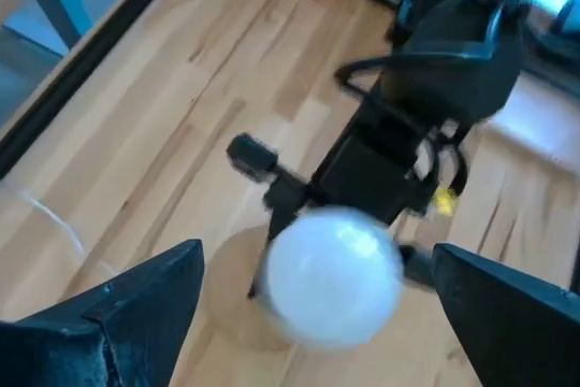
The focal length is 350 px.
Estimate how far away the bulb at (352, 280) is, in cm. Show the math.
Real size ~ 6.1 cm
Opposite edges: (265, 265), (400, 289)
Apparent size = sqrt((400 - 265)**2 + (289 - 265)**2) = 137 px
Depth = focal length * real size / apparent size = 350 * 6.1 / 137 = 15.6 cm
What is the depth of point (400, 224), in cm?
47.9
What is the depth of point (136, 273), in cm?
8.2
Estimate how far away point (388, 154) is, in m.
0.200
